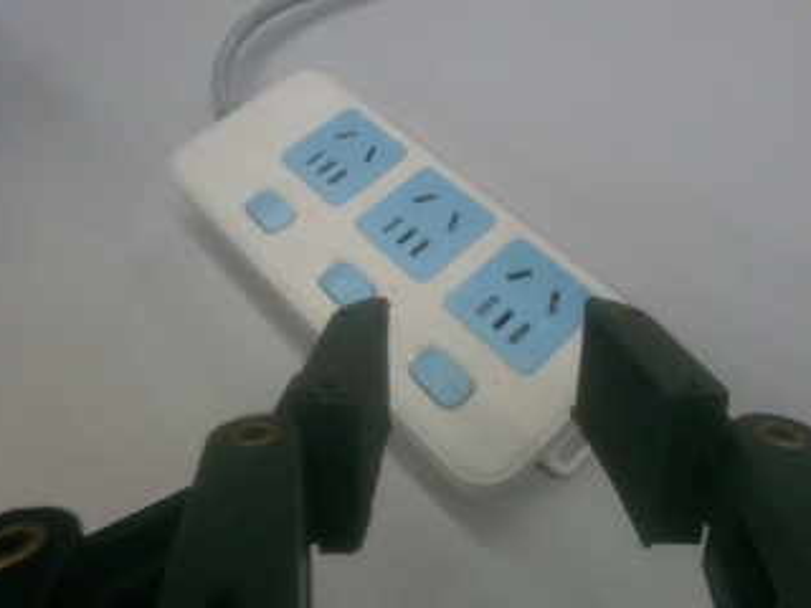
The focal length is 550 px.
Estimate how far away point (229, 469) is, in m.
0.063
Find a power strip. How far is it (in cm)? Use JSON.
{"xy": [358, 221], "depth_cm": 17.9}
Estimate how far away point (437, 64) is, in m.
0.254
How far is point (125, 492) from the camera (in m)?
0.173
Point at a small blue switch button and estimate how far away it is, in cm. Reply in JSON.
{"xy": [437, 373], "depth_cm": 15.4}
